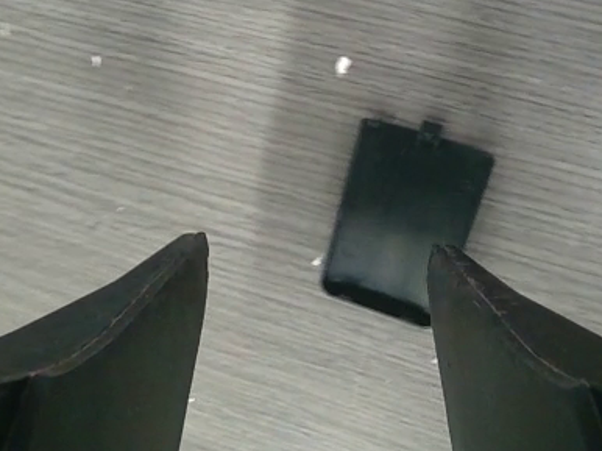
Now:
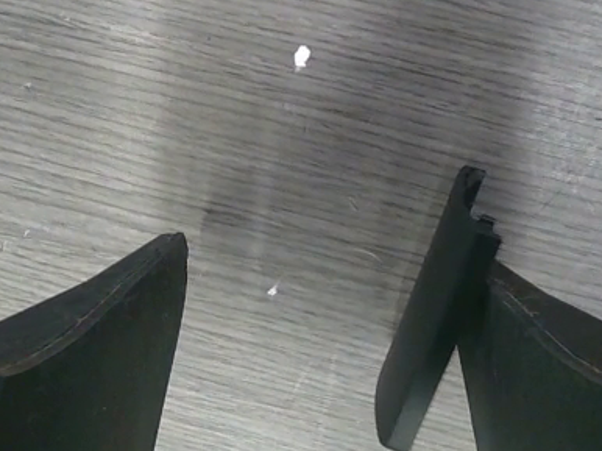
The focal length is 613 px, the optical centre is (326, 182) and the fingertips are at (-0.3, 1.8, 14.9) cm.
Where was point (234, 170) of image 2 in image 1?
[287, 158]
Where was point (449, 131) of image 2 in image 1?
[462, 126]
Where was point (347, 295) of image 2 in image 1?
[379, 267]
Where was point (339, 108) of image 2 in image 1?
[372, 107]
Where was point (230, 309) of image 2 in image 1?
[281, 277]
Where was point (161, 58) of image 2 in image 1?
[232, 67]
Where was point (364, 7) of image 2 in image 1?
[392, 25]
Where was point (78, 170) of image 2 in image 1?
[163, 157]
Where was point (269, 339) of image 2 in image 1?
[312, 304]
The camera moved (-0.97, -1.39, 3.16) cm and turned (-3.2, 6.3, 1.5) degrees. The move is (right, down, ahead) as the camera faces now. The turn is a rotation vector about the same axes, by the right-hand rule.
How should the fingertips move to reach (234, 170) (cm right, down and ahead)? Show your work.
Same point in image 1: (287, 158)
Lens distortion: small
Without the rotation = (287, 158) rotated by (3.2, -6.3, -1.5) degrees = (217, 125)
Parallax in y = 125 - 170 = -45 px
Pixels from centre = 125 - 182 = -57 px
Depth = (focal length × move down - pixels from centre × move ahead) / parallax = (613 × (-1.39) - (-57) × 3.16) / (-45) = (-852.07 - (-180.12)) / (-45) = -671.95 / (-45) = 14.9 cm
Right of the camera = (x - centre x) × depth / focal length = (234 - 326) × 14.9 / 613 = -2.2 cm
Down from the camera = (y - centre y) × depth / focal length = (170 - 182) × 14.9 / 613 = -0.3 cm
From the fingertips = (right, down, depth) - fingertips = (-2.2, -0.3, 14.9) - (-0.3, 1.8, 14.9) = (-1.9, -2.1, 0.0) cm
Would closing now pinch that exact spot? no
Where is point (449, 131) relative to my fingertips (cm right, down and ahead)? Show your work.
Same point in image 1: (462, 126)
Lens distortion: small
Without the rotation = (462, 126) rotated by (3.2, -6.3, -1.5) degrees = (391, 90)
Parallax in x = 391 - 449 = -58 px
Pixels from centre = 391 - 326 = 65 px
Depth = (focal length × move right - pixels from centre × move ahead) / parallax = (613 × (-0.97) - 65 × 3.16) / (-58) = (-594.61 - 205.4) / (-58) = -800.01 / (-58) = 13.8 cm
Right of the camera = (x - centre x) × depth / focal length = (449 - 326) × 13.8 / 613 = 2.8 cm
Down from the camera = (y - centre y) × depth / focal length = (131 - 182) × 13.8 / 613 = -1.1 cm
From the fingertips = (right, down, depth) - fingertips = (2.8, -1.1, 13.8) - (-0.3, 1.8, 14.9) = (3.1, -2.9, -1.1) cm
Would closing now pinch that exact spot? no
